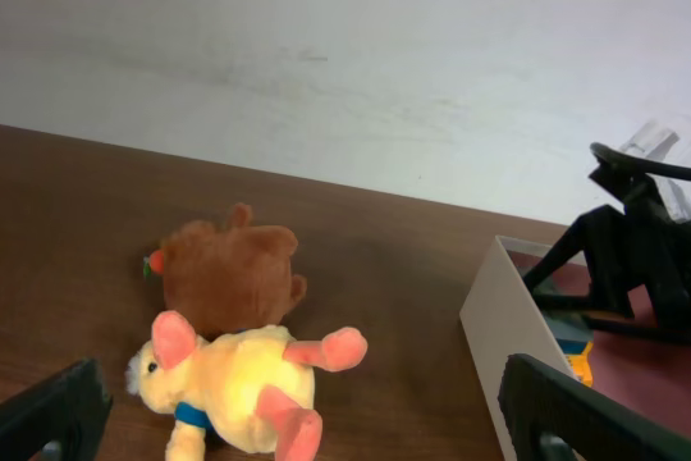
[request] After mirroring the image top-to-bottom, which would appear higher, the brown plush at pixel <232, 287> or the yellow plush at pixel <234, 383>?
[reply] The yellow plush
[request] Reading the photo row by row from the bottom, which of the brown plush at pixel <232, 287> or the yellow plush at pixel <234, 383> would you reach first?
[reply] The yellow plush
